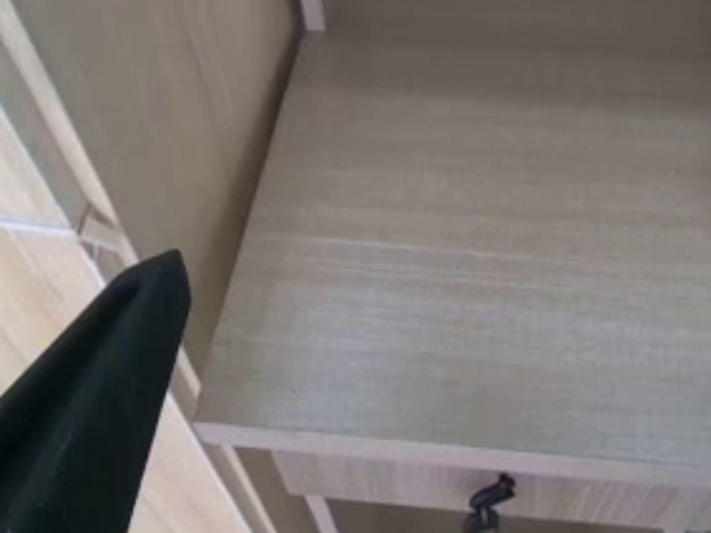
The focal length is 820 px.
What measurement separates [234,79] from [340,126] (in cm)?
8.1

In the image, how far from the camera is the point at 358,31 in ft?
2.132

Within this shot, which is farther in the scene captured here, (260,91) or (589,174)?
(260,91)

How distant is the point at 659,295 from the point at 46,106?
0.347 m

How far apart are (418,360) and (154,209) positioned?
6.56 inches

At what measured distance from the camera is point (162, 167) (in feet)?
1.535

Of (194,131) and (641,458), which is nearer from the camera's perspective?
(641,458)

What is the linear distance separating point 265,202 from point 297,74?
122 mm

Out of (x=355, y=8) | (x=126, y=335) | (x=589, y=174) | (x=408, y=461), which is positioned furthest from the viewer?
(x=355, y=8)

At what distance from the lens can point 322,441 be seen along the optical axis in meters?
0.460

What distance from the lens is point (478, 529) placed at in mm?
499

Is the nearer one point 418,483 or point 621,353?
point 621,353

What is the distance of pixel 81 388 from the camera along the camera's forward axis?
3.99 inches

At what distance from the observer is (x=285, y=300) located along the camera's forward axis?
50.7 centimetres

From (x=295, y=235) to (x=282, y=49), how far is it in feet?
0.551

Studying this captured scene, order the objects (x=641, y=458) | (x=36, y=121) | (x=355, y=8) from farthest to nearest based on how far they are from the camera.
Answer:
1. (x=355, y=8)
2. (x=641, y=458)
3. (x=36, y=121)

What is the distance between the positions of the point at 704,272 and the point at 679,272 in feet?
0.051

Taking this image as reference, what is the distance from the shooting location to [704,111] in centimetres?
57.9

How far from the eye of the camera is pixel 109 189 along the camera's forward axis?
41.4 cm

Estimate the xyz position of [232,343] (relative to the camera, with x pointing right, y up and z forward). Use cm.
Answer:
(-7.0, -4.6, 49.2)

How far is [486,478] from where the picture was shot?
0.499 metres

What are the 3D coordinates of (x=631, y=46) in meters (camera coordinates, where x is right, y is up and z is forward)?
(0.210, 0.166, 0.624)

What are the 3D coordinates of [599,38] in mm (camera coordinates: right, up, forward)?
(187, 173, 632)
